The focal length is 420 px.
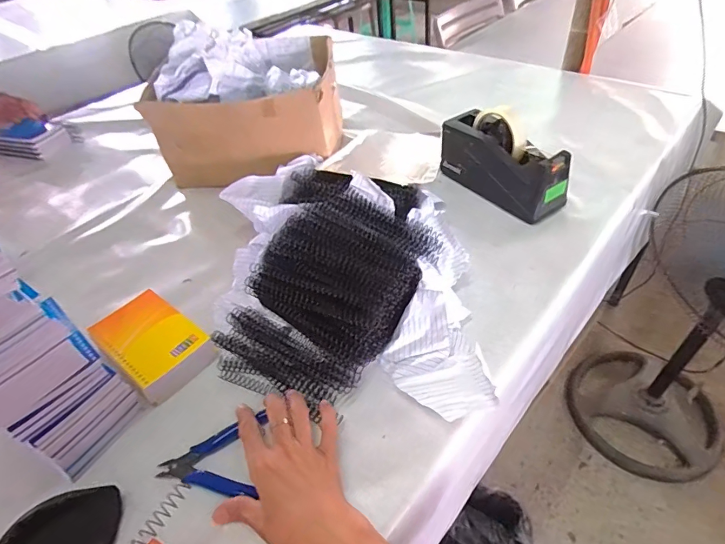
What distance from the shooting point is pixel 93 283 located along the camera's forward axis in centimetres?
58.9

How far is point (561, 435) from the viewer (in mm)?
1133

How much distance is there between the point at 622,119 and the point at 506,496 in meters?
0.728

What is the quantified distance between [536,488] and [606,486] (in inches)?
6.99

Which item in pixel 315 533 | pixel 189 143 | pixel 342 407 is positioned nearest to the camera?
pixel 315 533

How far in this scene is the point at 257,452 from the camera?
0.354 m

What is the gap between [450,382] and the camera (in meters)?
0.419

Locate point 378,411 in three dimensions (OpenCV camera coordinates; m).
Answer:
(0.017, 0.140, 0.425)

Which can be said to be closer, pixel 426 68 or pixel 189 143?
pixel 189 143

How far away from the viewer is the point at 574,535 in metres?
0.983

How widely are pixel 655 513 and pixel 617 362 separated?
0.417 metres

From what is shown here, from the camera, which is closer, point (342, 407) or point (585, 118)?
point (342, 407)

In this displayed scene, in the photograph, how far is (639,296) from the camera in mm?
1345

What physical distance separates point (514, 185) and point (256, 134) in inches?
14.74

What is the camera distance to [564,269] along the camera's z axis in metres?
0.526

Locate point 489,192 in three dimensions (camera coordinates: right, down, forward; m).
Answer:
(0.187, -0.117, 0.616)

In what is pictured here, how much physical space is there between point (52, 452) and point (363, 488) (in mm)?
274

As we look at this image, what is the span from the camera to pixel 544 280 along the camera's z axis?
51.9 centimetres

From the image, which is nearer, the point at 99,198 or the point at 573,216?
the point at 573,216

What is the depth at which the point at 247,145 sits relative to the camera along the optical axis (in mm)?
630

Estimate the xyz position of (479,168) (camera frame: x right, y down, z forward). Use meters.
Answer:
(0.169, -0.149, 0.602)

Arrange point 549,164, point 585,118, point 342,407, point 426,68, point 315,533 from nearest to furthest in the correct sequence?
point 315,533 < point 342,407 < point 549,164 < point 585,118 < point 426,68

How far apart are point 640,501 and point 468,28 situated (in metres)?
1.446
